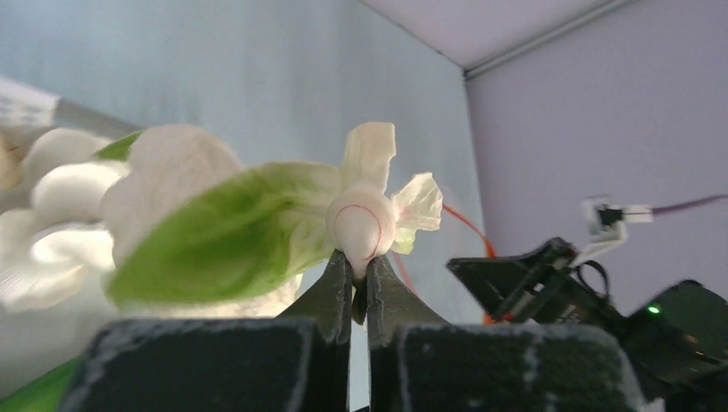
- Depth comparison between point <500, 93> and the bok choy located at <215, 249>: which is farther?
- Point <500, 93>
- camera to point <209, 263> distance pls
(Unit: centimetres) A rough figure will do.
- 14 centimetres
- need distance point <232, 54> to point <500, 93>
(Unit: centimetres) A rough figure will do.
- 71 centimetres
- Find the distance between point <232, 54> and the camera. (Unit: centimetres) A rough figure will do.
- 48 centimetres
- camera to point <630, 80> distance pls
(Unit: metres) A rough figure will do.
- 0.75 metres
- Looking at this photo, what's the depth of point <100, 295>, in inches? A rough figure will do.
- 13 inches
